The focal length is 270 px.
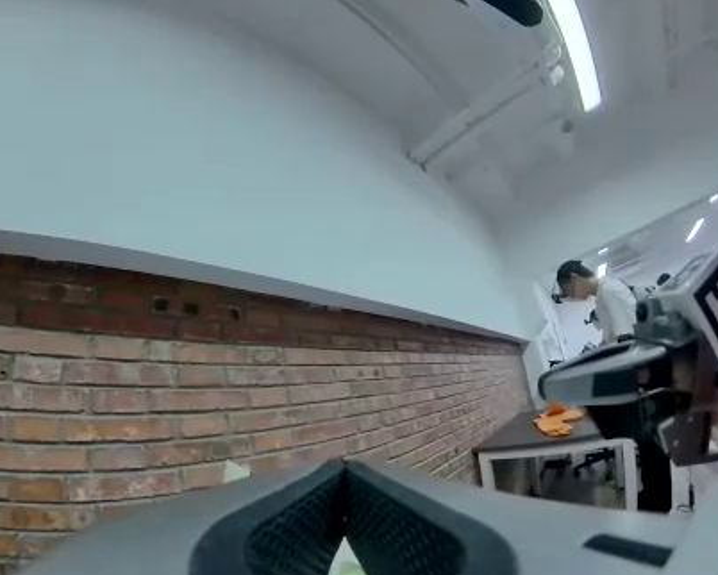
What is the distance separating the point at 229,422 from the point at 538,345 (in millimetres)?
3288

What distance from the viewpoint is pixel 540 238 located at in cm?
302.7

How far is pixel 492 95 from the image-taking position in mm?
1683

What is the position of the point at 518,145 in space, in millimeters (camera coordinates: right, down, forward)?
(1665, -1527, 2546)

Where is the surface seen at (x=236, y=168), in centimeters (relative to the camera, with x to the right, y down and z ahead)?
(-37.1, -37.9, 77.8)

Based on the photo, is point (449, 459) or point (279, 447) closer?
point (279, 447)

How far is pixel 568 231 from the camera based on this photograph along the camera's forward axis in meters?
2.81

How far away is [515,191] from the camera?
3.23m

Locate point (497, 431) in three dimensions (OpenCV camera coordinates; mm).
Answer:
(987, 973, 1619)

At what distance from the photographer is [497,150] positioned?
2.60 meters

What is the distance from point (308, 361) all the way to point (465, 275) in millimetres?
1416

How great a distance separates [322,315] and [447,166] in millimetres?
2424

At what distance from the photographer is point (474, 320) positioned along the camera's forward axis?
1.64 meters

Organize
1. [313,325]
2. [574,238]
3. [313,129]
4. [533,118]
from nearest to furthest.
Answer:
[313,325], [313,129], [533,118], [574,238]

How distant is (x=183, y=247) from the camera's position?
55.2 cm

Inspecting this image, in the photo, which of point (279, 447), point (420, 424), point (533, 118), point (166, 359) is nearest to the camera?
point (166, 359)

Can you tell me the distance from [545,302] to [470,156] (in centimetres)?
204.9

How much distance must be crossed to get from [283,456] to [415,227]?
133.4cm

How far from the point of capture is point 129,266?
51.4 centimetres

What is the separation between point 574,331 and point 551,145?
260.9 centimetres

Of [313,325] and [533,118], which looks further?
[533,118]

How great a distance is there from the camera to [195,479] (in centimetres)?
45.3
